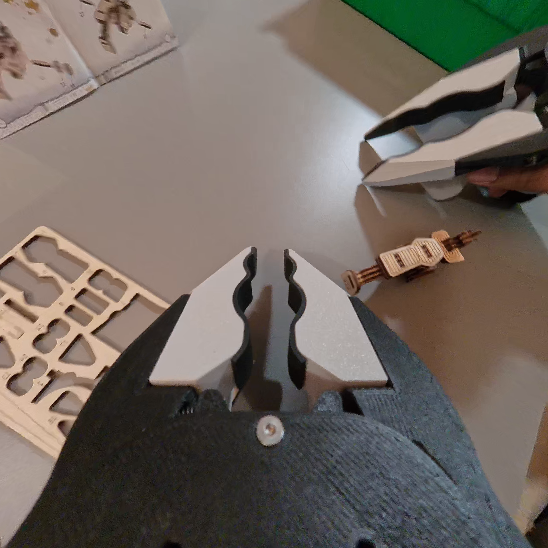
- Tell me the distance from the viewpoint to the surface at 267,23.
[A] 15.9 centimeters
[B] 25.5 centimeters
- B
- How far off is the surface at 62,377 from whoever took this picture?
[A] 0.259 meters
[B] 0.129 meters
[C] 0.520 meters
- B
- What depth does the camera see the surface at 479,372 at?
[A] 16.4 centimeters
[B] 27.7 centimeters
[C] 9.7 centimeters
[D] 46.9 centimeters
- A
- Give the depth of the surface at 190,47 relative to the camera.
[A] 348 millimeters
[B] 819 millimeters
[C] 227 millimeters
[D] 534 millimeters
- C
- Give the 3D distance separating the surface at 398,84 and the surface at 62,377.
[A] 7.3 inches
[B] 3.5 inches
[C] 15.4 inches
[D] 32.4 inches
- C
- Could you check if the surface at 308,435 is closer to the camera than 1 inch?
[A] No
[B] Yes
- A
